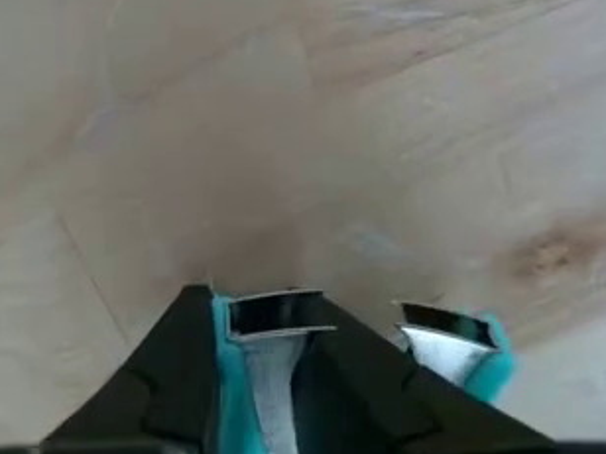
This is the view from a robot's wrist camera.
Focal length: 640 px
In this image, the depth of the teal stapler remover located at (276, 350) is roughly 3.6 inches.
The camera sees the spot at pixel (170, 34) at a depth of 3.4 inches.
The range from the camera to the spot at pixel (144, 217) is 3.8 inches.
